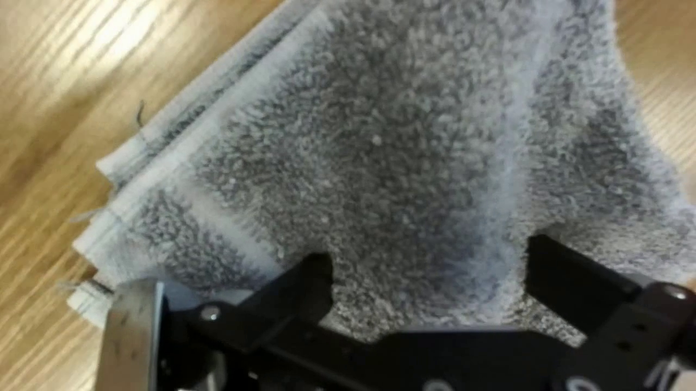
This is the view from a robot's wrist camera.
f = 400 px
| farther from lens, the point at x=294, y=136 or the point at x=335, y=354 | The point at x=294, y=136. |
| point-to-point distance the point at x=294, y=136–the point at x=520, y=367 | 89 millimetres. |
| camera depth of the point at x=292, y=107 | 125 millimetres. |
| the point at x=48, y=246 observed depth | 129 millimetres. |
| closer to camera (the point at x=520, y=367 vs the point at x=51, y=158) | The point at x=520, y=367. |
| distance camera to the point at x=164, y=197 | 124 millimetres. |
